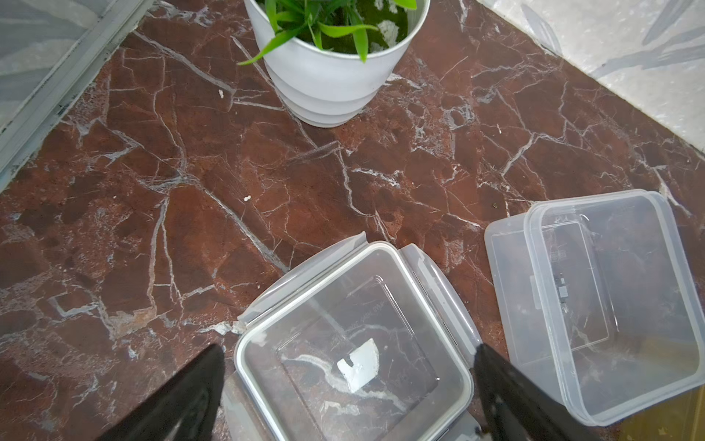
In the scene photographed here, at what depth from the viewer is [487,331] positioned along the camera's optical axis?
0.871 feet

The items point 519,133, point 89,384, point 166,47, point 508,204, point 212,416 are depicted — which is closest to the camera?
point 212,416

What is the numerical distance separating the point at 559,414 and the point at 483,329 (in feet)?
0.756

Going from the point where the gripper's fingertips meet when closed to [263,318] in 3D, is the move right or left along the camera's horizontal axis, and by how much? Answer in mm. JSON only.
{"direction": "left", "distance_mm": 78}

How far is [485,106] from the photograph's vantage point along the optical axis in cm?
31.4

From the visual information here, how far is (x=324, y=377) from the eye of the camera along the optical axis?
0.223m

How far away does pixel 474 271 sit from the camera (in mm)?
274

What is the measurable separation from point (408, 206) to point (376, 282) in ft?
0.276

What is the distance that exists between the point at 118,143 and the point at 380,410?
0.328 metres

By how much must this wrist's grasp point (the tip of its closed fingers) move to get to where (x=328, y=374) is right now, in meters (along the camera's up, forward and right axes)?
(-0.081, 0.129, -0.020)

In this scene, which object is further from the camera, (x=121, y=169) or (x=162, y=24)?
(x=162, y=24)

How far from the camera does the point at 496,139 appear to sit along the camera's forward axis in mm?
309

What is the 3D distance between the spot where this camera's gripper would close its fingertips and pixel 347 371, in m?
0.156

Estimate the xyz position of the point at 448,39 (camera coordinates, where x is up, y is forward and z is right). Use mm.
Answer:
(218, 319, 127)

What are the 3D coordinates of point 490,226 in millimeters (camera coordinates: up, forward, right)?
(-7, 274, 155)

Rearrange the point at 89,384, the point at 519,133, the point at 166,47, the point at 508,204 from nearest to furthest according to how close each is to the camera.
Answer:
the point at 89,384, the point at 166,47, the point at 508,204, the point at 519,133

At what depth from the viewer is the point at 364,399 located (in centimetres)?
22.7

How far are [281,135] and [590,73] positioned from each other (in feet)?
1.584

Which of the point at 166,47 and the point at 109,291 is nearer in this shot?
the point at 109,291

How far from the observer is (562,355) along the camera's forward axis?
0.202m

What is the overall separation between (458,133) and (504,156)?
6.7 cm

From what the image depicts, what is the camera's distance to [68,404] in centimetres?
18.4

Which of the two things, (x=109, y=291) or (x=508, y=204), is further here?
(x=508, y=204)

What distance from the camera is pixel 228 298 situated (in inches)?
8.58

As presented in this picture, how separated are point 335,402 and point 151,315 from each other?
0.565 feet

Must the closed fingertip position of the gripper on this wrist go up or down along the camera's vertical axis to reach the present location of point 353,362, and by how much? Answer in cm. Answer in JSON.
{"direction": "down", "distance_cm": 7.4}

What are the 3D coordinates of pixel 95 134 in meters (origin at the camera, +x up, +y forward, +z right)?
(0.070, 0.217, -0.225)
